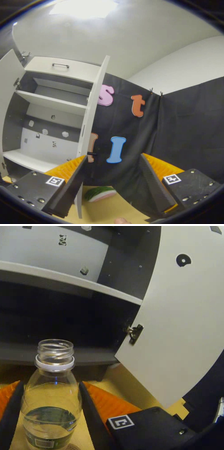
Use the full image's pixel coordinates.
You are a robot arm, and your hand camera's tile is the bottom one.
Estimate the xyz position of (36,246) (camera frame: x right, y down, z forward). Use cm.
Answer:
(-21.5, -34.6, 33.2)

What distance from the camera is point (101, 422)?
86mm

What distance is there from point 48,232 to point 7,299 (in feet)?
1.003

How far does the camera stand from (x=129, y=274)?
41.6cm

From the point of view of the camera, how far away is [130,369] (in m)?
0.352

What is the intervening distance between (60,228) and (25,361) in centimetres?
49.5

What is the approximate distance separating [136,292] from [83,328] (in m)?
0.211

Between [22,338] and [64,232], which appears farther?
[64,232]

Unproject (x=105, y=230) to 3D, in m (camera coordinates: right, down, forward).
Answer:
(0.031, -0.480, 0.435)

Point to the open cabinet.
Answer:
(34, 294)

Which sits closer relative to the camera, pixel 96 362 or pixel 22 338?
pixel 22 338

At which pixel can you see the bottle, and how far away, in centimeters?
(51, 401), 10.7 centimeters

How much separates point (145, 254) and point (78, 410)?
45.0cm

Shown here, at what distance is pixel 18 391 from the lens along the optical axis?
0.110 m

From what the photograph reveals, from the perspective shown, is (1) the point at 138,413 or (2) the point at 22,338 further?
(2) the point at 22,338

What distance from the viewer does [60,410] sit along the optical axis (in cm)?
10.9

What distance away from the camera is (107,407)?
0.109m

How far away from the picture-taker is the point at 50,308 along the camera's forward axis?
1.472 ft

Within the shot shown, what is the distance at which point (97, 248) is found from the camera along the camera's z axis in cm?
46.4
